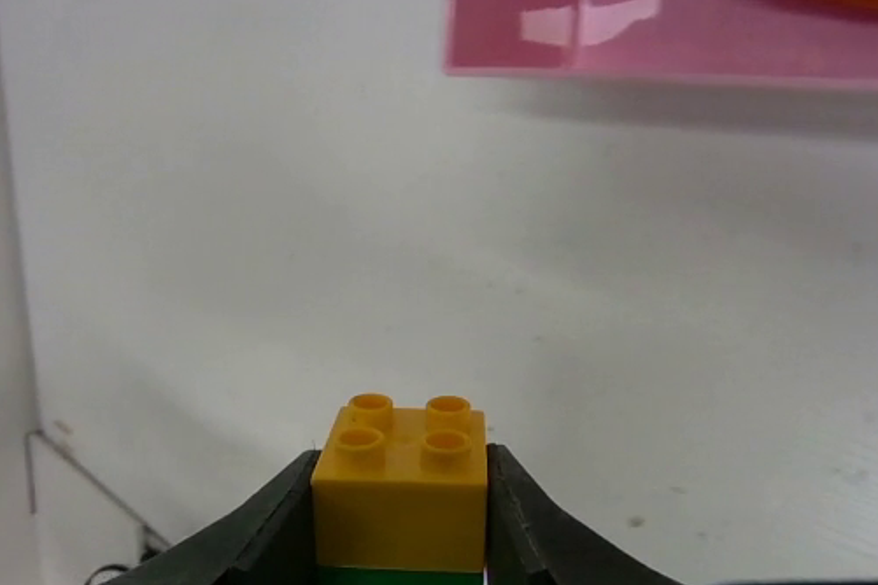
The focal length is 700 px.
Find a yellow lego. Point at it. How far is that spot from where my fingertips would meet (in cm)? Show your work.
Where the fingertips would meet: pixel (406, 462), depth ≈ 14.9 cm
Yellow lego: pixel (398, 482), depth ≈ 12.3 cm
Forward = object depth - fingertip depth = 12.3 - 14.9 = -2.6 cm
Right of the fingertips ≈ -0.1 cm
Down from the fingertips ≈ 0.0 cm
Total distance = √(forward² + right² + down²) = √((-2.6)² + (-0.1)² + 0.0²) = 2.6 cm
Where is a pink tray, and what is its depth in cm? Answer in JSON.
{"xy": [656, 13], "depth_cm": 20.8}
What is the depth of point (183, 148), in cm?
38.5
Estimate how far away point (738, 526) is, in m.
0.24
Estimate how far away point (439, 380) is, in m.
0.31
